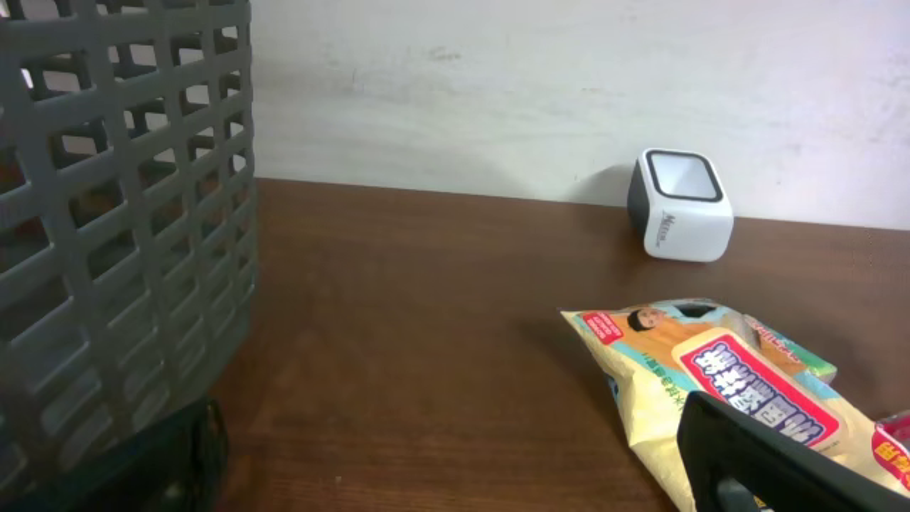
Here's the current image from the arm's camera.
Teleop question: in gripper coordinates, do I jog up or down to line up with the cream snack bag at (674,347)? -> down
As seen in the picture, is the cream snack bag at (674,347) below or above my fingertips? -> above
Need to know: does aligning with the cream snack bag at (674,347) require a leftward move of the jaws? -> nope
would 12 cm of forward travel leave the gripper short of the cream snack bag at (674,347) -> yep
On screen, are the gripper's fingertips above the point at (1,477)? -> yep
